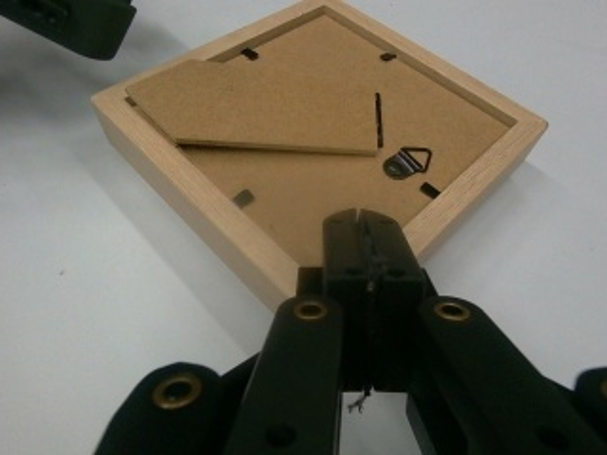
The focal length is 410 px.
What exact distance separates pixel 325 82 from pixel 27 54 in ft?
0.507

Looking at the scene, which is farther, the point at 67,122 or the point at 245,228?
the point at 67,122

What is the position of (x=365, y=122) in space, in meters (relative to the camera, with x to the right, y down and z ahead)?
(0.022, -0.037, 0.146)

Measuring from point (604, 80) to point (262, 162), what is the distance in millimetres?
202

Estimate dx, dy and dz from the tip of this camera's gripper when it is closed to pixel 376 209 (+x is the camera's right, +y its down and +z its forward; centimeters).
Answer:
(1.1, -1.4, 1.6)

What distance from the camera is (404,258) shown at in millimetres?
81

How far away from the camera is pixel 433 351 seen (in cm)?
6.4

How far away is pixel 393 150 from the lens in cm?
14.2

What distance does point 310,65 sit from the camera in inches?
6.60

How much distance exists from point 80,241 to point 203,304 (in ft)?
0.170

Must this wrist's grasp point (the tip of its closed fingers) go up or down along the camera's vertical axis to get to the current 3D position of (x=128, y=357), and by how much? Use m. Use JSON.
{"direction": "down", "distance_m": 0.031}

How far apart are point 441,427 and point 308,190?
0.266 ft

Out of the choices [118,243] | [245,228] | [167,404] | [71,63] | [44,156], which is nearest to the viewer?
[167,404]

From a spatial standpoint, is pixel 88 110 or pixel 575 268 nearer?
pixel 575 268

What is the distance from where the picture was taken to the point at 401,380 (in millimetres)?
79

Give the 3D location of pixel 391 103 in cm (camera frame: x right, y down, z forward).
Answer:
(3.4, -4.7, 15.6)

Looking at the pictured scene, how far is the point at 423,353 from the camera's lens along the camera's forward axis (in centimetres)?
6.8

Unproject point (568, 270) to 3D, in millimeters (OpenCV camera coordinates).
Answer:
(99, 16, 150)

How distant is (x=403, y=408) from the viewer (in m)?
0.118

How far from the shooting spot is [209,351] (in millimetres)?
129

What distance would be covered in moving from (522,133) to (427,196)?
4.7 cm

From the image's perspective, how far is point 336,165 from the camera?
0.137 metres

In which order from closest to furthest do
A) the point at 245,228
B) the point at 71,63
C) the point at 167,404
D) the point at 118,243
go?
1. the point at 167,404
2. the point at 245,228
3. the point at 118,243
4. the point at 71,63

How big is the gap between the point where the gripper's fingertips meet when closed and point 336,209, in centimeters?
2.1

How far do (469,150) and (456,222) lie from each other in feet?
0.104

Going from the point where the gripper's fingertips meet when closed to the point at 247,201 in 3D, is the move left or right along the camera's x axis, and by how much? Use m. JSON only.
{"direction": "left", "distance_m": 0.029}

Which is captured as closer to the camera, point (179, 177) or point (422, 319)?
point (422, 319)
